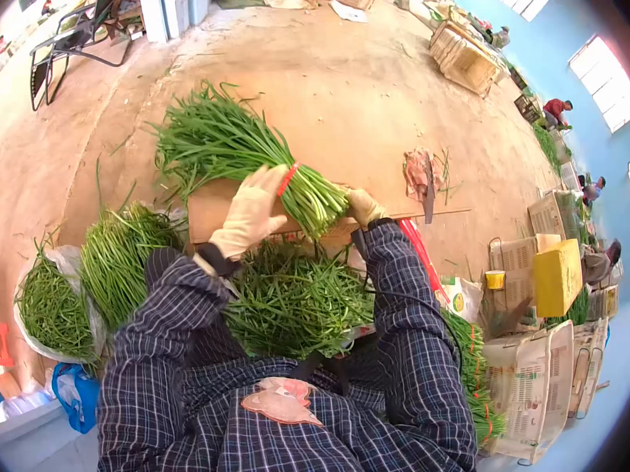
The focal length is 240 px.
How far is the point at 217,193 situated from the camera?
520 mm

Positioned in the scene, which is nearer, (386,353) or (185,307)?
(185,307)

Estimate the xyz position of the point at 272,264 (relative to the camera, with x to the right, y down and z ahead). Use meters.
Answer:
(-0.124, 0.084, 0.700)

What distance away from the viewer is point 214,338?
0.41m

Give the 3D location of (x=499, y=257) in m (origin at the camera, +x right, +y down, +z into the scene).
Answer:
(1.226, 0.134, 1.245)

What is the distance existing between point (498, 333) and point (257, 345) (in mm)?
1586

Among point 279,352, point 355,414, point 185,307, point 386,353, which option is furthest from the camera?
point 279,352

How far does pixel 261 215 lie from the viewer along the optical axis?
381 mm

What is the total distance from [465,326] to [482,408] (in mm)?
460

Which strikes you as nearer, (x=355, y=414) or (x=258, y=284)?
(x=355, y=414)

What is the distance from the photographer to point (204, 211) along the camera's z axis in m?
0.50

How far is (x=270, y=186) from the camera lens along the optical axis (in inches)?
15.48

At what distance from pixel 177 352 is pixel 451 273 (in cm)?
129.4

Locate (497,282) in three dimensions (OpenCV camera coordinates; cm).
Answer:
(113.4, 27.6, 115.7)

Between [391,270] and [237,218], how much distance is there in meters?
0.27

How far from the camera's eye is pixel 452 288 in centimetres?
113.4

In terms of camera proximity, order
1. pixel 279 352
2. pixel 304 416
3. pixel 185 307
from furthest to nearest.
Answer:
pixel 279 352 → pixel 185 307 → pixel 304 416

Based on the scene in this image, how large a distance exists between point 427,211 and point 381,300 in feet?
1.30

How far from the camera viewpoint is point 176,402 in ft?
0.69

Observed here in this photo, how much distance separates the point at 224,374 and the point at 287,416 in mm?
254

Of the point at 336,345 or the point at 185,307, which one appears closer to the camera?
the point at 185,307

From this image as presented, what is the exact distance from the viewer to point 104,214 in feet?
2.50

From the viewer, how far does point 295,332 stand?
24.30 inches
